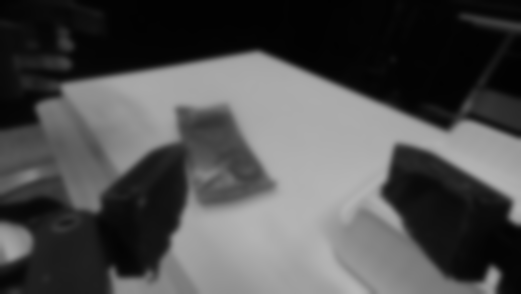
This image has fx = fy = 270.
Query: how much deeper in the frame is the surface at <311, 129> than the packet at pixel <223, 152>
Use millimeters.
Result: About 117 millimeters further away.
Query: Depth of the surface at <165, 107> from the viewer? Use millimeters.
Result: It's roughly 470 millimeters from the lens.
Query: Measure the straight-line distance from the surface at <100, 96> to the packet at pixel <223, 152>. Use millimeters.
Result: Roughly 298 millimeters.
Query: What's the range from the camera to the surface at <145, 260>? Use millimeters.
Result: Depth: 69 millimeters.
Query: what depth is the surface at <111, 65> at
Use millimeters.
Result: About 1190 millimeters.
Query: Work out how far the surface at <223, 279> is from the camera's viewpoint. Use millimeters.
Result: 231 millimeters from the camera.
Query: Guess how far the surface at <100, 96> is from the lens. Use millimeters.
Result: About 478 millimeters from the camera.
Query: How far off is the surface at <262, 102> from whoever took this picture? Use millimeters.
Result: The surface at <262, 102> sits about 518 millimeters away.
